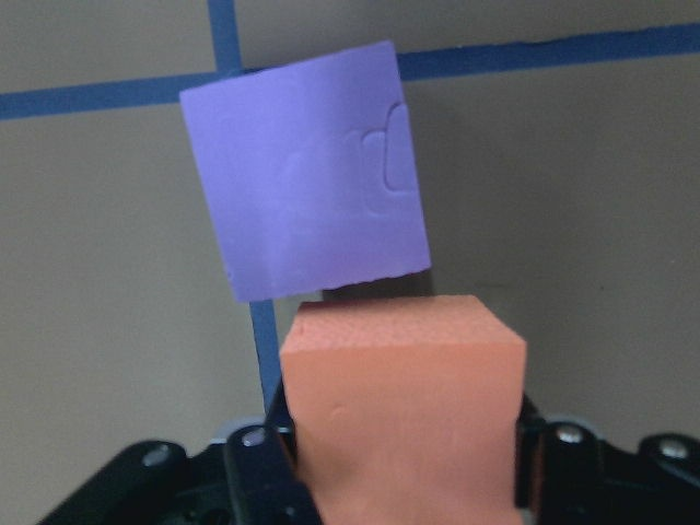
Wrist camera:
Estimate the true distance between the purple block at (306, 176) and the orange block at (404, 404).
=> Approximately 64 mm
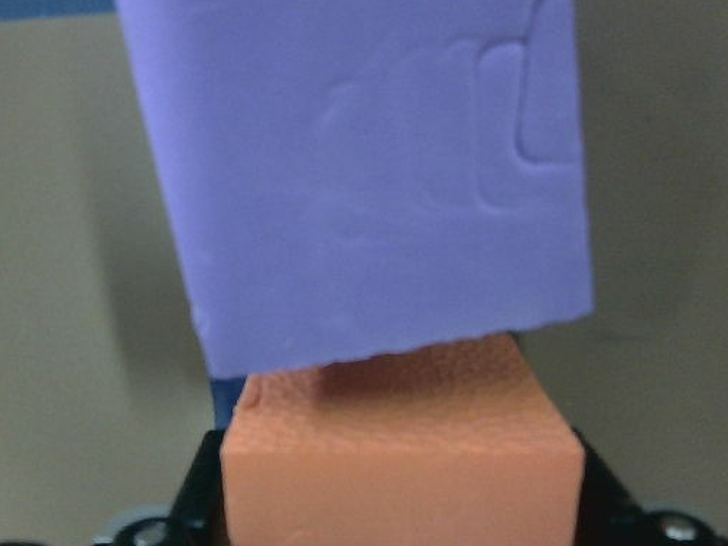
Estimate the true distance between the orange block at (397, 526) and the purple block at (354, 163).
=> Approximately 59 mm
